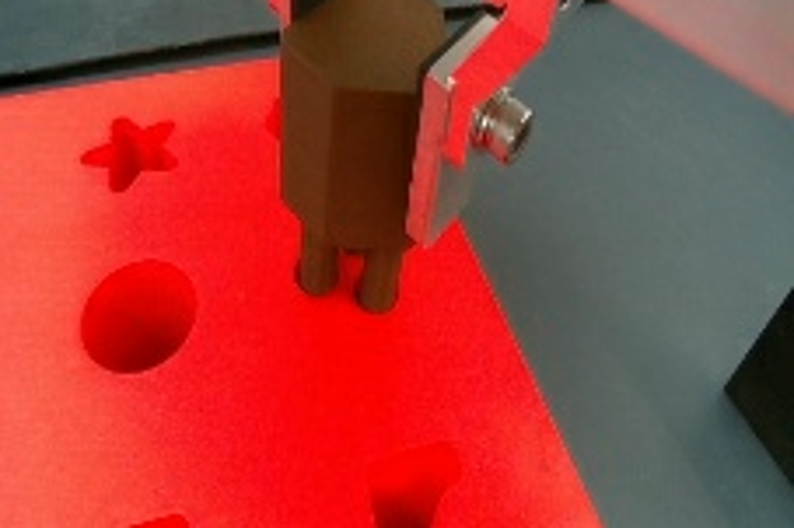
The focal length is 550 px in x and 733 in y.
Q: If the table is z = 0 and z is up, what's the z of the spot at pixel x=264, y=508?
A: Its height is 4.8 centimeters.
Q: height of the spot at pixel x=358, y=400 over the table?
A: Its height is 4.8 centimeters.
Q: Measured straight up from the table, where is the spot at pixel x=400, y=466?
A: Its height is 4.4 centimeters.
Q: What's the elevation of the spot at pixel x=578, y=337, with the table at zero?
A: It's 0.0 centimeters up.
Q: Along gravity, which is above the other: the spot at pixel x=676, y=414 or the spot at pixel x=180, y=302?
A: The spot at pixel x=180, y=302 is higher.
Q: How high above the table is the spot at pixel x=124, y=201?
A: It's 4.6 centimeters up.
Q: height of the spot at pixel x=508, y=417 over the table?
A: It's 4.9 centimeters up.
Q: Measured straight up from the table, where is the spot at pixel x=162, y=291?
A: It's 3.6 centimeters up.
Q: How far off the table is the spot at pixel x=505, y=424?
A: Its height is 4.9 centimeters.
